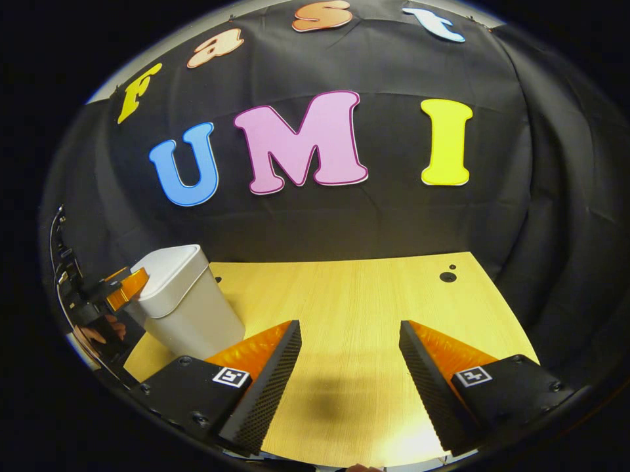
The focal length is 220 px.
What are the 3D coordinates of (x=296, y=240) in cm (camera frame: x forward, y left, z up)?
(73.8, 6.4, -1.7)

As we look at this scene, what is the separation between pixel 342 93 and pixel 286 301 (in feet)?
2.294

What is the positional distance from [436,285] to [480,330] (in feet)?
0.729

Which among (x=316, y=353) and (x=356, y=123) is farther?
(x=356, y=123)

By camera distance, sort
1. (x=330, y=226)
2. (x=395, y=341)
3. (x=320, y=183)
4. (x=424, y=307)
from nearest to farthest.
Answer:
(x=395, y=341)
(x=424, y=307)
(x=320, y=183)
(x=330, y=226)

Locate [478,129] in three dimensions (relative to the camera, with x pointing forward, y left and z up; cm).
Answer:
(40.0, -46.4, 37.4)

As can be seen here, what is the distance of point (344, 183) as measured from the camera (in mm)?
589

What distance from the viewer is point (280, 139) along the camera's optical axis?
1.778 ft

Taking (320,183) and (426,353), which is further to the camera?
(320,183)

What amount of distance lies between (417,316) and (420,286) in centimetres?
13.0

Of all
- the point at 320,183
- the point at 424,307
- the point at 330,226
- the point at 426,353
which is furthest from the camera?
the point at 330,226

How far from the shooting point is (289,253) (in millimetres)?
778

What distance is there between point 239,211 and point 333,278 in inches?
16.14

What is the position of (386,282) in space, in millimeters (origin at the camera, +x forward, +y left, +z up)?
(611, -221, -164)

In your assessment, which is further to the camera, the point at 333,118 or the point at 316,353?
the point at 333,118

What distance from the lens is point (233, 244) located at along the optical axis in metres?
0.782

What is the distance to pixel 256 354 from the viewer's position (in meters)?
0.097

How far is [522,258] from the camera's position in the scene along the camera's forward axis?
50.0 centimetres

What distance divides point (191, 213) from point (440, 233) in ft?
3.028

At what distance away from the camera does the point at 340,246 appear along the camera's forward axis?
727mm

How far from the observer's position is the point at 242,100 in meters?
0.481

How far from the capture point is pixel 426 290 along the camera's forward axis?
537mm

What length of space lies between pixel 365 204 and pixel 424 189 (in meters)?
0.190
